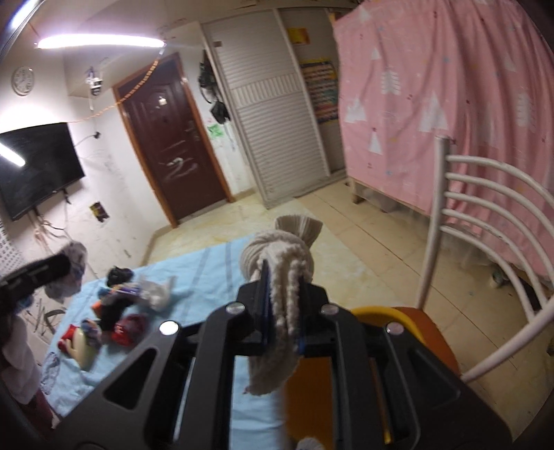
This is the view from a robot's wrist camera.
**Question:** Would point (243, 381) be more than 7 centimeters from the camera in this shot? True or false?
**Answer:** True

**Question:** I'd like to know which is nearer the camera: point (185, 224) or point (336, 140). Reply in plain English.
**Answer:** In the comparison between point (185, 224) and point (336, 140), the closer to the camera is point (336, 140).

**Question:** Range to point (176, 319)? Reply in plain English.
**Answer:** Point (176, 319) lies at roughly 24 centimeters from the camera.

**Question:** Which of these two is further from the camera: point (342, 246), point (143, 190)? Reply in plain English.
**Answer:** Of point (342, 246) and point (143, 190), the more remote from the camera is point (143, 190).

